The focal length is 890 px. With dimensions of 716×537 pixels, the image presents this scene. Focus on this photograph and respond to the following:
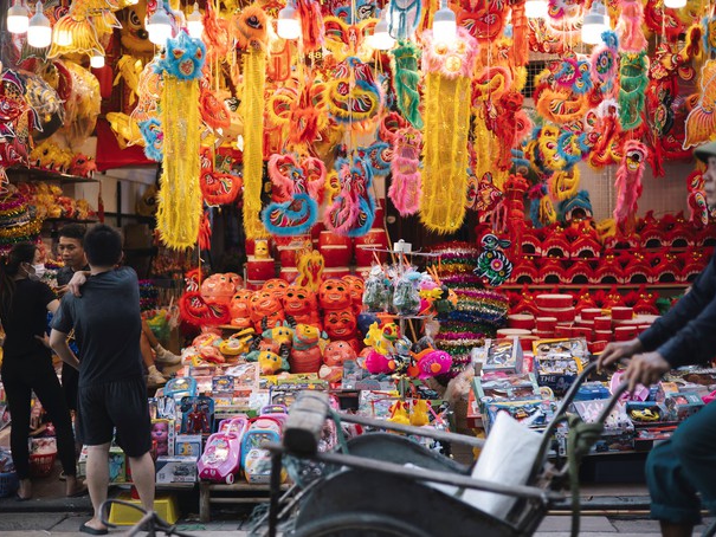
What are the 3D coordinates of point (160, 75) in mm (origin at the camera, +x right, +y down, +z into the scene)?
(-1379, -1350, 6182)

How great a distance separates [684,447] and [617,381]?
110 inches

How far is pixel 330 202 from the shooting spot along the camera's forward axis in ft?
22.6

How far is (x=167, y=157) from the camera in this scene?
5948 mm

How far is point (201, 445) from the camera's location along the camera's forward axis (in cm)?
502

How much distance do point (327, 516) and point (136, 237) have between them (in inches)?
375

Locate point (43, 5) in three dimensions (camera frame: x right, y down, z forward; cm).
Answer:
(-251, -210, 708)

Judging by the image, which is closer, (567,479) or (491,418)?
(567,479)

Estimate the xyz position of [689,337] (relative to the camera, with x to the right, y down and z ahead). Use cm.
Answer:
(95, 20, 254)

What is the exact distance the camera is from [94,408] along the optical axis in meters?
4.18

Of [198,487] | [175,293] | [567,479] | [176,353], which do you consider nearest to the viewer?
[567,479]

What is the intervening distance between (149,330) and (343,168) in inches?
81.9

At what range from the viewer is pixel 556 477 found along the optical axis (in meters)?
2.62

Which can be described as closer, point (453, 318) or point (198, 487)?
point (198, 487)

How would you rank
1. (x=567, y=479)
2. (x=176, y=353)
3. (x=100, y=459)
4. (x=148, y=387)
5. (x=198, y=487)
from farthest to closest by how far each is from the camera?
(x=176, y=353) → (x=148, y=387) → (x=198, y=487) → (x=100, y=459) → (x=567, y=479)

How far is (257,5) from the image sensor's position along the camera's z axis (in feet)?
20.9

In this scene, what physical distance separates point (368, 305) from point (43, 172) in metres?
4.43

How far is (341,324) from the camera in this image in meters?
6.87

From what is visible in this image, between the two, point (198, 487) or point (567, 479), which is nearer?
point (567, 479)

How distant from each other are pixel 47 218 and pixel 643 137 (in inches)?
210

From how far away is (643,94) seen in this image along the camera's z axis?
6293 millimetres

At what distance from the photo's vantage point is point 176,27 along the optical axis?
242 inches

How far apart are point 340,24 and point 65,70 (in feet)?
8.70
